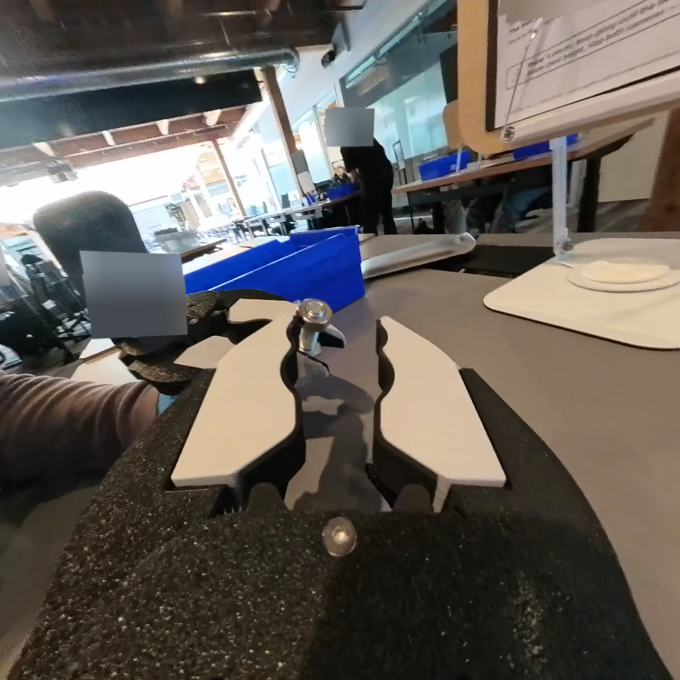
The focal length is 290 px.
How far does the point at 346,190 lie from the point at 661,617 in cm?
368.0

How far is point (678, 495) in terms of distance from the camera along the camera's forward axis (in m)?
0.13

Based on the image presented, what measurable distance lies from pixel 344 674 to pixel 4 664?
242mm

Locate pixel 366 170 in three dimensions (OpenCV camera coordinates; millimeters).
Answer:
(236, -1521, 2554)

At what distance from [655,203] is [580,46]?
7.492ft

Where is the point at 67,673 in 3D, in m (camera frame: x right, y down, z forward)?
(-0.034, 0.042, 0.036)

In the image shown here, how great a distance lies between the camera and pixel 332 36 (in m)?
4.66

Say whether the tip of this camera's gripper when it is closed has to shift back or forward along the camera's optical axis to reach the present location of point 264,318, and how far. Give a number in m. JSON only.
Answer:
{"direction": "forward", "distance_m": 0.043}

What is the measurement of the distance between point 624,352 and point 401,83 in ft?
18.06

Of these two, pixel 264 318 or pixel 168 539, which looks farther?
pixel 264 318

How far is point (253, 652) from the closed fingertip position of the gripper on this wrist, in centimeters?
11.8

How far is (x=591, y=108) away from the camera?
225mm

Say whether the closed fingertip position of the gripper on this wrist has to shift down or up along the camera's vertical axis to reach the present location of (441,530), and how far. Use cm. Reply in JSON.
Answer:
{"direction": "down", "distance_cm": 4.3}

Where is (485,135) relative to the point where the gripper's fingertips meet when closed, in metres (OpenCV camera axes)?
(0.163, -0.217, 0.174)

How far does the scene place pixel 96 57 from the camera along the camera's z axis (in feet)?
10.80

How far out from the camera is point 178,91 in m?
4.11

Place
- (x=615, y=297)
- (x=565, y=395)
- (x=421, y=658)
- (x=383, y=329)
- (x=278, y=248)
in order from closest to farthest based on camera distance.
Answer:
1. (x=421, y=658)
2. (x=383, y=329)
3. (x=565, y=395)
4. (x=615, y=297)
5. (x=278, y=248)

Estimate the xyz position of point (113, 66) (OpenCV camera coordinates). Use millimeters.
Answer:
(-2655, -3216, 3349)

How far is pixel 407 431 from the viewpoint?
0.234 ft

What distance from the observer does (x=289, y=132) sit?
4826 mm

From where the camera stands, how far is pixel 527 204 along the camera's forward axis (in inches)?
73.39

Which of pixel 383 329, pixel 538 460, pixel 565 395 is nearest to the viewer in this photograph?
pixel 538 460

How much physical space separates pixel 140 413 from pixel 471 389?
0.27 m

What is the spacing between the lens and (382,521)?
50 millimetres

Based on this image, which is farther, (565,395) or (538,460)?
(565,395)

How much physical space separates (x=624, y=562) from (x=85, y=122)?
19.138 ft
